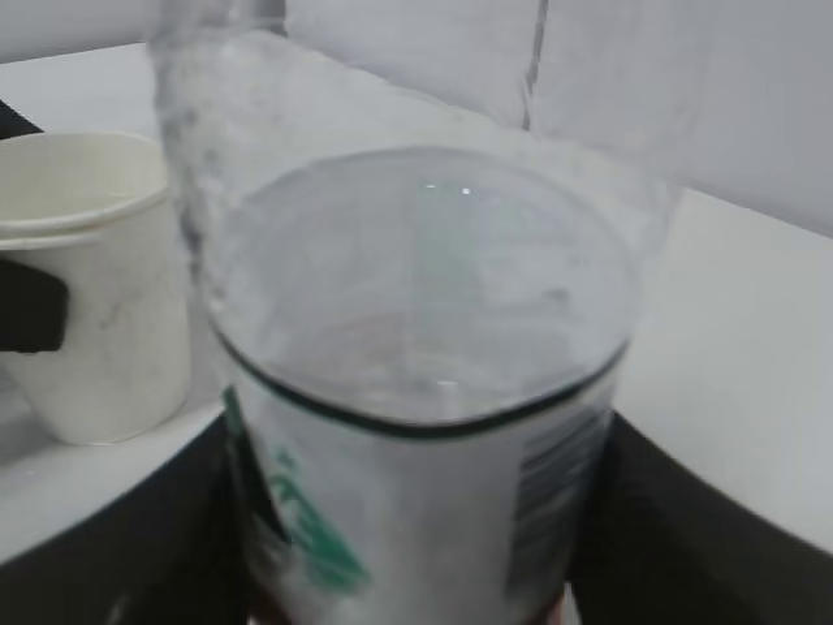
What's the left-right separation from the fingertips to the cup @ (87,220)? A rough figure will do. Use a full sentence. Taken left-right from the claw, the cup @ (87,220) is located 87 mm to the left.
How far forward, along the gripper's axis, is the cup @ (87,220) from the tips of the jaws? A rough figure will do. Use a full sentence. The approach depth from the fingertips to the cup @ (87,220) is about 70 mm.
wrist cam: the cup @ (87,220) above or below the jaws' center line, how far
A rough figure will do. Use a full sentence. In the wrist camera image, the vertical offset of the cup @ (87,220) from the gripper's pointing line is 18 mm up.
